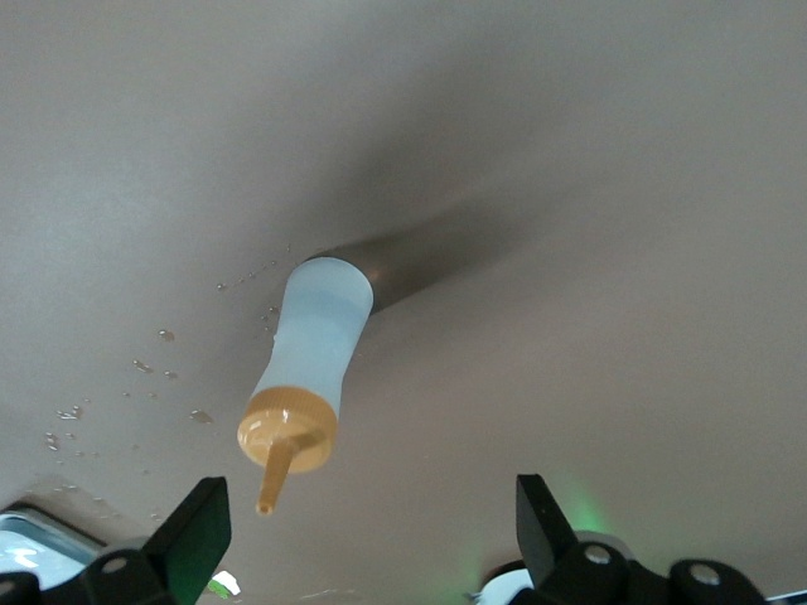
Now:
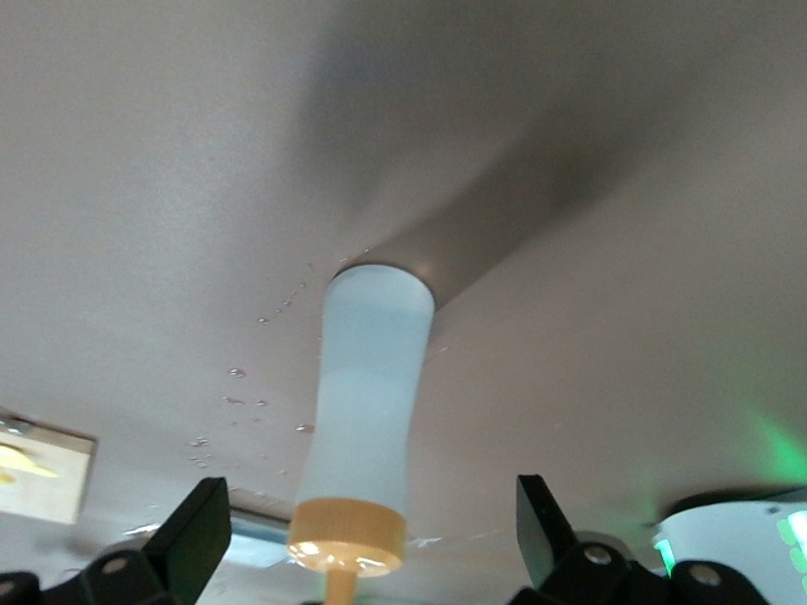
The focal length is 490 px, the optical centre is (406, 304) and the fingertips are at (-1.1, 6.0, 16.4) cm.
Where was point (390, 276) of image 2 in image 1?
[349, 271]
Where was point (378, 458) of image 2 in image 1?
[326, 376]
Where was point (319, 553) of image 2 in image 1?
[270, 426]
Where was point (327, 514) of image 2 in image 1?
[285, 396]
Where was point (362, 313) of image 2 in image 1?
[324, 288]
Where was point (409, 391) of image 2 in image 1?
[350, 349]
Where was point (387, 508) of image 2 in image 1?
[329, 407]
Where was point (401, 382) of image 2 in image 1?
[346, 340]
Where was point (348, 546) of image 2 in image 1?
[300, 417]
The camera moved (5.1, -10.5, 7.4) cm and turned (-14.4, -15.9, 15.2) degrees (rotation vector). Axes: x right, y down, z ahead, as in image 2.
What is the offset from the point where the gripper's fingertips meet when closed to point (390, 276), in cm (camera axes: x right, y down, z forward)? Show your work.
Match in image 1: (349, 271)
Lens distortion: small
Corrected for the turn = (349, 271) rotated by (14.4, 15.9, -15.2) degrees = (461, 141)
Parallax in y = 141 - 276 = -135 px
Pixels from centre = 141 - 304 = -163 px
Depth = (focal length * move down - pixels from centre * move ahead) / parallax = (490 * (-10.5) - (-163) * 7.4) / (-135) = (-5145 - (-1206.2)) / (-135) = -3938.8 / (-135) = 29.2 cm
Right of the camera = (x - centre x) * depth / focal length = (390 - 406) * 29.2 / 490 = -1.0 cm
Down from the camera = (y - centre y) * depth / focal length = (276 - 304) * 29.2 / 490 = -1.7 cm
Offset = (right, down, depth) - fingertips = (-1.0, -1.7, 29.2) - (-1.1, 6.0, 16.4) = (0.1, -7.7, 12.8) cm
Between the fingers? no
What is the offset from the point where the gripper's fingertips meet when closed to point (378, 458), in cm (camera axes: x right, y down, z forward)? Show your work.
Match in image 1: (326, 376)
Lens distortion: small
Corrected for the turn = (326, 376) rotated by (14.4, 15.9, -15.2) degrees = (467, 253)
Parallax in y = 253 - 458 = -205 px
Pixels from centre = 253 - 304 = -51 px
Depth = (focal length * move down - pixels from centre * move ahead) / parallax = (490 * (-10.5) - (-51) * 7.4) / (-205) = (-5145 - (-377.4)) / (-205) = -4767.6 / (-205) = 23.3 cm
Right of the camera = (x - centre x) * depth / focal length = (378 - 406) * 23.3 / 490 = -1.3 cm
Down from the camera = (y - centre y) * depth / focal length = (458 - 304) * 23.3 / 490 = 7.3 cm
Offset = (right, down, depth) - fingertips = (-1.3, 7.3, 23.3) - (-1.1, 6.0, 16.4) = (-0.2, 1.3, 6.9) cm
Between the fingers? no
